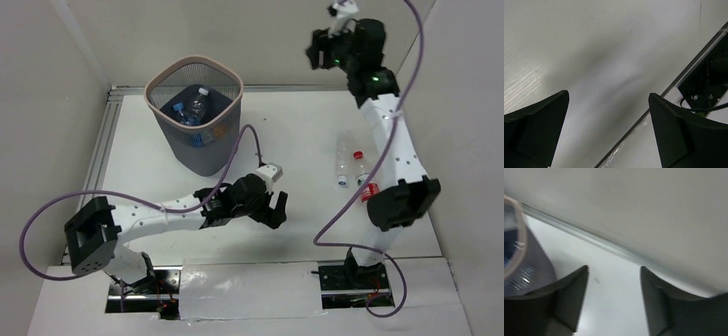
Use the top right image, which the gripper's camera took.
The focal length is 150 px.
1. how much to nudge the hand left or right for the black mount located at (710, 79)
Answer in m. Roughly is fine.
Right: 0.22 m
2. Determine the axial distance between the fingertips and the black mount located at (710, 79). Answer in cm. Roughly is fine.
13 cm
